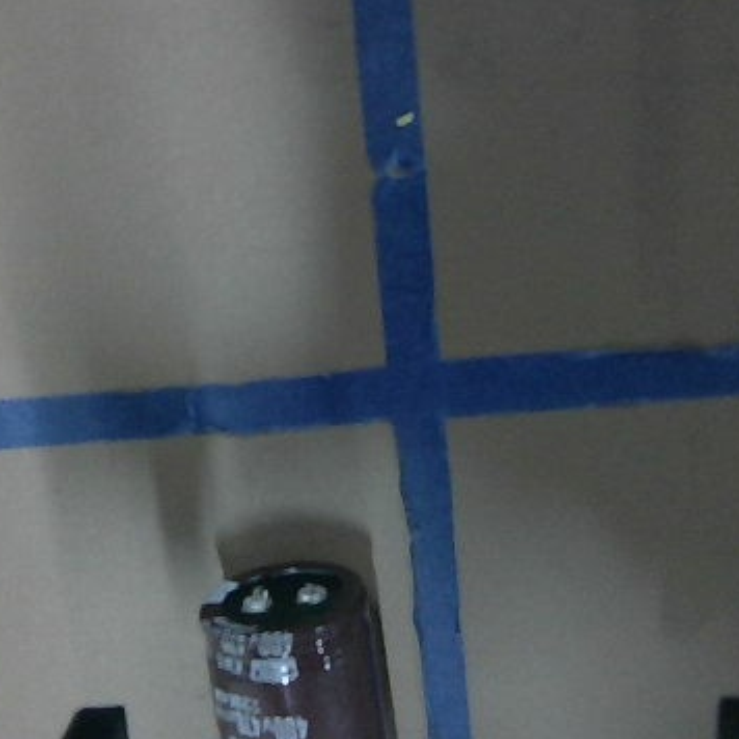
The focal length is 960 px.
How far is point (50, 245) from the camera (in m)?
0.176
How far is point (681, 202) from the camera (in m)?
0.165
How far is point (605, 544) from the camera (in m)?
0.181
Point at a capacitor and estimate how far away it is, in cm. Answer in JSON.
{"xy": [289, 630], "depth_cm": 16.3}
